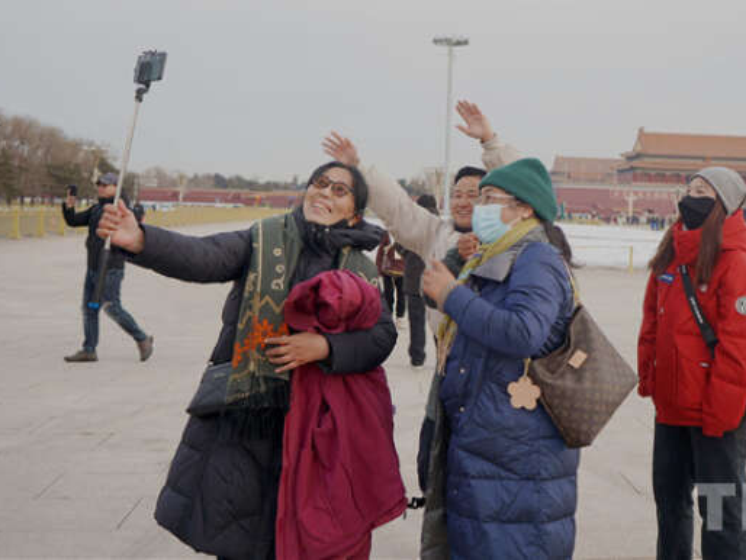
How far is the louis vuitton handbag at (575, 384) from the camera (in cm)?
290.0
